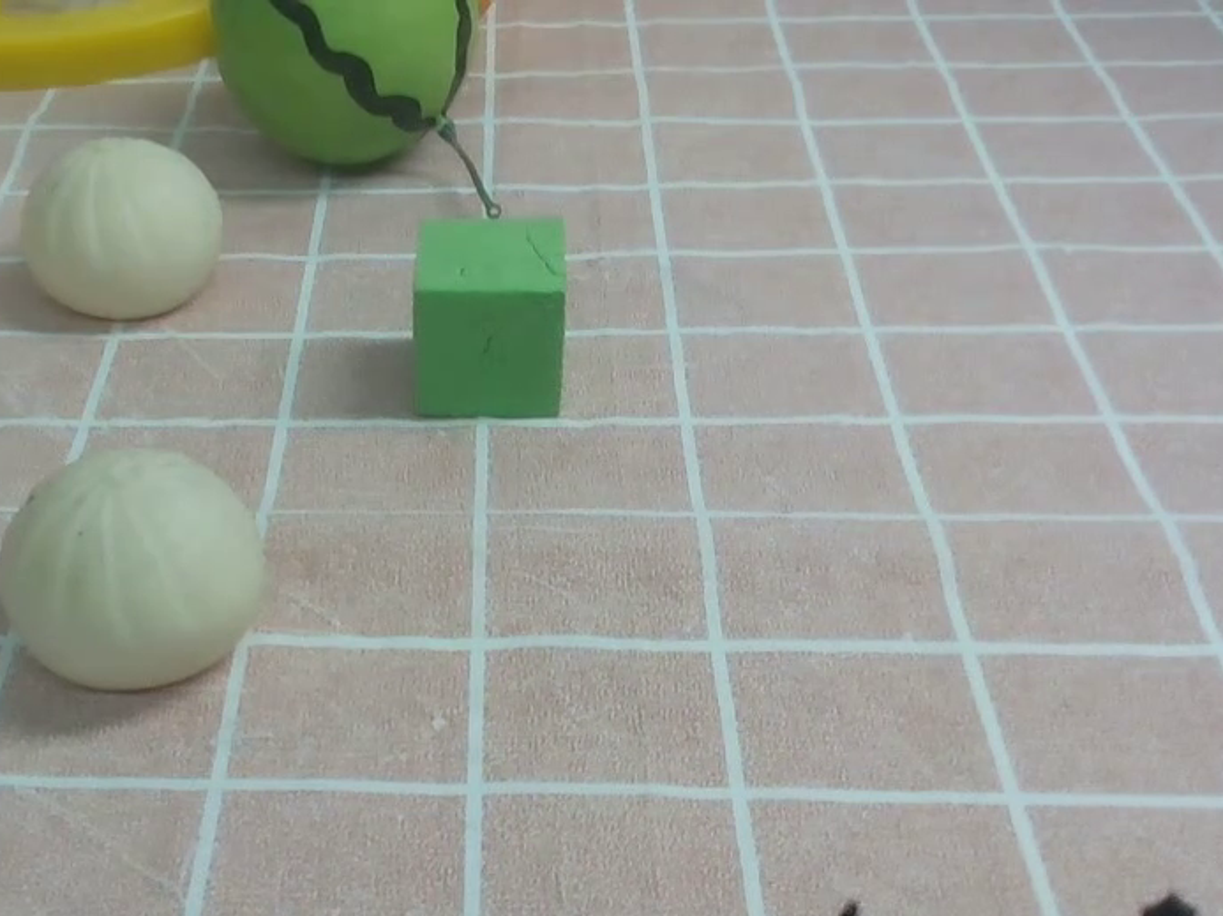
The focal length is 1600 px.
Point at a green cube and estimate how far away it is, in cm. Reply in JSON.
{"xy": [493, 262], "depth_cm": 38.5}
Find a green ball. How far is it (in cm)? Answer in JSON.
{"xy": [345, 67], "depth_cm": 45.0}
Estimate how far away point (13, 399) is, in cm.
41.6
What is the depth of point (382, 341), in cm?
42.8
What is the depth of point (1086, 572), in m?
0.344
